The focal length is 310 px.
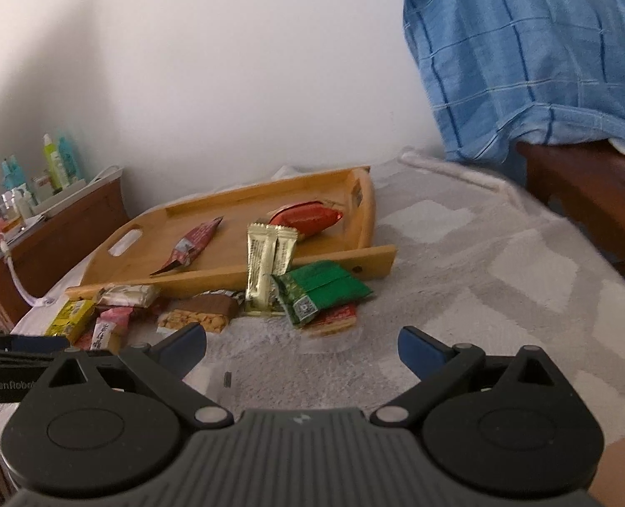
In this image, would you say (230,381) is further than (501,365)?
Yes

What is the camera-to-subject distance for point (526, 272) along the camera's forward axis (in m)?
0.209

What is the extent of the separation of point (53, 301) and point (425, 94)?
78.9cm

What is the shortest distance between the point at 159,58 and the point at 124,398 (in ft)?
2.657

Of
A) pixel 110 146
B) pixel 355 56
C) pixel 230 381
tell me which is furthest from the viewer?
pixel 110 146

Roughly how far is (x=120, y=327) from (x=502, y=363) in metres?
0.273

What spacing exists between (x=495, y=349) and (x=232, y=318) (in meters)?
0.183

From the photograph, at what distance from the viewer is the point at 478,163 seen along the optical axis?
48.4 cm

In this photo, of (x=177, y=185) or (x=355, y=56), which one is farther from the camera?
(x=177, y=185)

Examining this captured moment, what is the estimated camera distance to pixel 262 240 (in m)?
0.232

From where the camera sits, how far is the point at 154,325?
9.64 inches

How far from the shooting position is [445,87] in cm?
47.0

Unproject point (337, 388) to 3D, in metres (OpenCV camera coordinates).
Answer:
(0.015, 0.079, 0.169)

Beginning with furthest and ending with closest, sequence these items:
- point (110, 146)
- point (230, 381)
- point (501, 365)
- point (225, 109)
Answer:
point (110, 146) > point (225, 109) > point (230, 381) > point (501, 365)

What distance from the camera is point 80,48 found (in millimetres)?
557

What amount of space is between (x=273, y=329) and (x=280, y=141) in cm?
55.4

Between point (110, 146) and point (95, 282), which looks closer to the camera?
point (95, 282)

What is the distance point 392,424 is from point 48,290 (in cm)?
70.7

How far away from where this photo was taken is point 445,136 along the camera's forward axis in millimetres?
549

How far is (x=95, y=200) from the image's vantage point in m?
0.624

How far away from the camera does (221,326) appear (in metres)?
0.205

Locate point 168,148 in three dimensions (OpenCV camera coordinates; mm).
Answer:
(-368, -269, 706)

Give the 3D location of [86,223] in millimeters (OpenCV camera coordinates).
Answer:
(-537, -71, 596)
